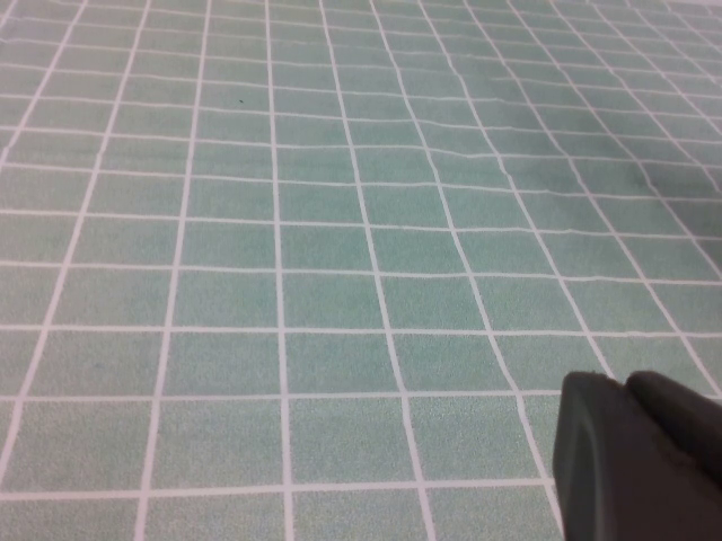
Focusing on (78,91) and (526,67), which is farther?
(526,67)

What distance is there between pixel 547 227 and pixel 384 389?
150 millimetres

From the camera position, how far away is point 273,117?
0.41 metres

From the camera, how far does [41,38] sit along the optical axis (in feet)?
1.46

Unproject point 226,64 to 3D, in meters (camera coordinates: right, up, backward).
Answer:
(-0.086, 0.142, -0.453)

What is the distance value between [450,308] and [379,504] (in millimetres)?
103

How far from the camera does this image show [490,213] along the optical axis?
14.27 inches

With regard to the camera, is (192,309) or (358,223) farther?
(358,223)

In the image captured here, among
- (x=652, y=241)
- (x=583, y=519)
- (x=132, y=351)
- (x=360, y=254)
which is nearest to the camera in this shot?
(x=583, y=519)

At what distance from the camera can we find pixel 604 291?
32.5cm

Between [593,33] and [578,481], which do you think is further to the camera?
[593,33]

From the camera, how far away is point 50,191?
0.33 meters

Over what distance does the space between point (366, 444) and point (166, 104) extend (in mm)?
257

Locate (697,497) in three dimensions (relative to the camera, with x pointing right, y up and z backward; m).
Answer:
(0.037, -0.024, -0.075)

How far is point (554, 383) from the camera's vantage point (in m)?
0.28

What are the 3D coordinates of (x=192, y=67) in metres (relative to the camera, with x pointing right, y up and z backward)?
(-0.106, 0.138, -0.445)

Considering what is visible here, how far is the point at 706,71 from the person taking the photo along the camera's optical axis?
0.55 m

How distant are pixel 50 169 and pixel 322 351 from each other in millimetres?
175

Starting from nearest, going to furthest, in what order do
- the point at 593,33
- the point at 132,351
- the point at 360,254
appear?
the point at 132,351, the point at 360,254, the point at 593,33

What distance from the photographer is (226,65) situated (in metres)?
0.45

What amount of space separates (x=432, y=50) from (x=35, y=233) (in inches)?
12.95

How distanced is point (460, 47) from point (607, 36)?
0.15 m

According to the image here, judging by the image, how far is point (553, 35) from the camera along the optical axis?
571 millimetres
